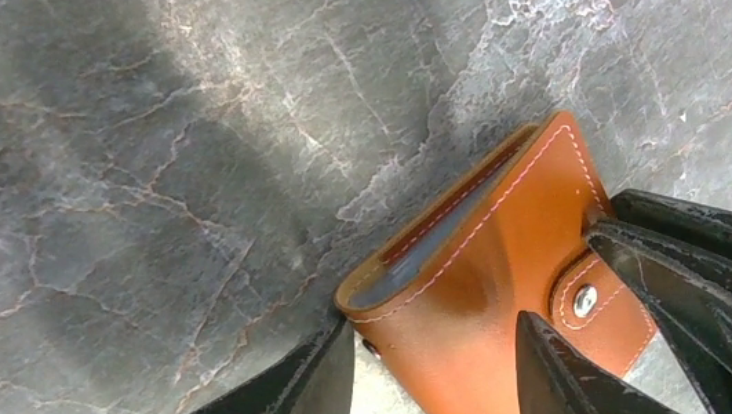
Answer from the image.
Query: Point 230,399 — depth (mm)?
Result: Approximately 92 millimeters.
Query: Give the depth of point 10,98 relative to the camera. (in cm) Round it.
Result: Approximately 10 centimeters.
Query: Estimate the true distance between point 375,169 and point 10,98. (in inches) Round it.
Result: Approximately 3 inches.
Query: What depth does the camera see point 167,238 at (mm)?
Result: Approximately 123 millimeters.
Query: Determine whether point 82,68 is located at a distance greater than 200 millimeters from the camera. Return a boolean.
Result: False
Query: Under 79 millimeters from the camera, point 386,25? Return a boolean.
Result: False
